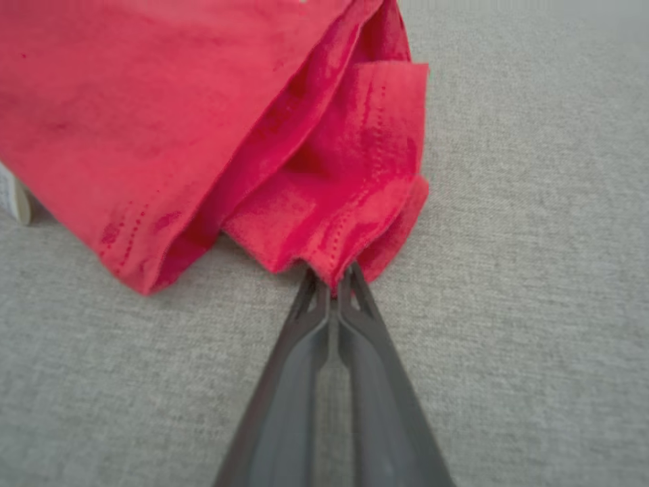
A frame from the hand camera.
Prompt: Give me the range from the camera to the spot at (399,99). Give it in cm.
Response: That's 10.0 centimetres.

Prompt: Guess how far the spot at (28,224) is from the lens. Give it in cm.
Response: It's roughly 11.9 centimetres from the lens.

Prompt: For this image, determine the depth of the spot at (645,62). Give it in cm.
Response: Somewhere near 19.8 centimetres.

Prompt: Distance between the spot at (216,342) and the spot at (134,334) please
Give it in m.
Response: They're about 0.025 metres apart.

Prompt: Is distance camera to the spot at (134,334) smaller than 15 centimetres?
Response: yes

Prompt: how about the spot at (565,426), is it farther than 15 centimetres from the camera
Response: no

